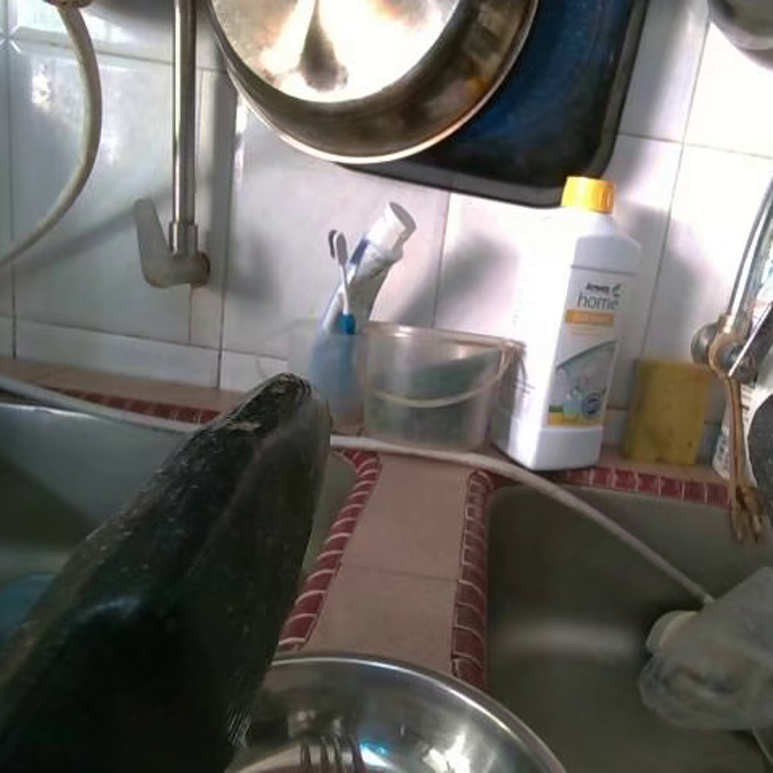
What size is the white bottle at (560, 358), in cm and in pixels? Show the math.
Real size: about 22.3 cm
Edges: (537, 470), (597, 181)
Size in the image = sqrt((597 - 537)^2 + (470 - 181)^2) = 295 px
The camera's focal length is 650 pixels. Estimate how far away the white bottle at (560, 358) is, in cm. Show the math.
Depth = focal length * real size / size in the image = 650 * 22.3 / 295 = 49.1 cm
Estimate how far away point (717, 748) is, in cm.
45.5
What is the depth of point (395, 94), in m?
0.461
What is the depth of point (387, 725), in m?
0.211
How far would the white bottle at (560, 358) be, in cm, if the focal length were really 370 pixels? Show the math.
Depth = focal length * real size / size in the image = 370 * 22.3 / 295 = 28.0 cm
